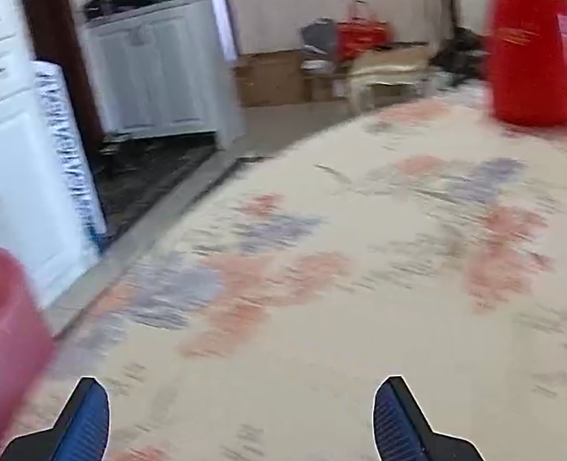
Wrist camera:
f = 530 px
What is the distance between the camera and the spot at x=359, y=212? (Unit: inches) Answer: 17.9 inches
Tell me how far it is between the spot at x=359, y=212 and the spot at x=17, y=341. (Unit: inches) Answer: 11.5 inches
So how far away from us is the spot at x=91, y=133 in this picture? (Unit: inches) Answer: 129.5 inches
From where the camera stands, is the spot at x=17, y=341 or the spot at x=370, y=249 closer? Answer: the spot at x=17, y=341
Find how much deeper the spot at x=265, y=50 is than the spot at x=528, y=452 in this image. (Unit: inches) Answer: 157.9 inches
